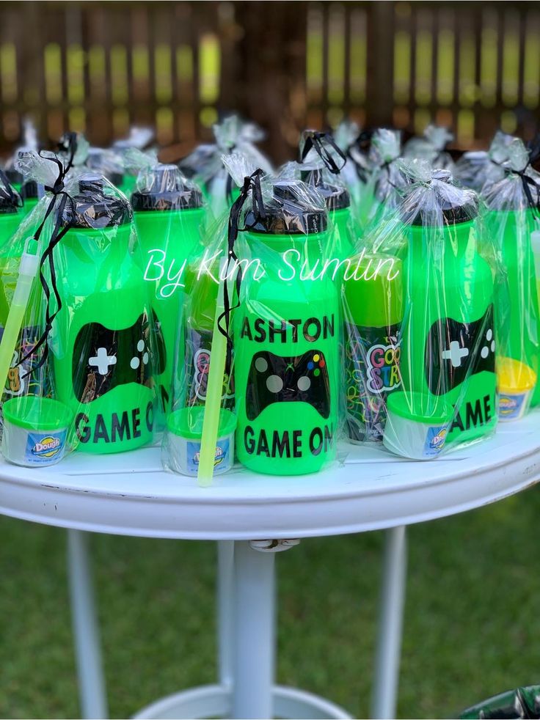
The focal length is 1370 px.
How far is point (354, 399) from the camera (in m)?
0.955
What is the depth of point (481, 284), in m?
0.935
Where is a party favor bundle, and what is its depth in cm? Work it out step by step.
Position in the image: (421, 324)
Edge pixels: (412, 456), (428, 163)
Size in pixels = sqrt((428 - 412)^2 + (456 - 163)^2) = 293 px
Physical size ≈ 20.0 cm
Distance from the camera = focal length * physical size / size in pixels = 1370 * 20.0 / 293 = 93.5 cm
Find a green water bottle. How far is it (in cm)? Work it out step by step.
Position in the image: (287, 342)
Edge pixels: (285, 474), (289, 184)
Size in pixels = sqrt((289 - 285)^2 + (474 - 184)^2) = 290 px
Physical size ≈ 19.0 cm
Distance from the camera = focal length * physical size / size in pixels = 1370 * 19.0 / 290 = 89.8 cm
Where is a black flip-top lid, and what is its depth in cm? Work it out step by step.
Position in the image: (290, 212)
Edge pixels: (245, 219), (324, 209)
Size in pixels = sqrt((324 - 245)^2 + (219 - 209)^2) = 80 px
Physical size ≈ 5.2 cm
Distance from the camera = focal length * physical size / size in pixels = 1370 * 5.2 / 80 = 89.0 cm
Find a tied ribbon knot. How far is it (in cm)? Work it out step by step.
Position in the image: (50, 249)
Edge pixels: (34, 370), (67, 133)
Size in pixels = sqrt((67 - 34)^2 + (370 - 133)^2) = 239 px
Physical size ≈ 15.9 cm
Distance from the camera = focal length * physical size / size in pixels = 1370 * 15.9 / 239 = 91.1 cm
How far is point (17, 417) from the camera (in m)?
0.920
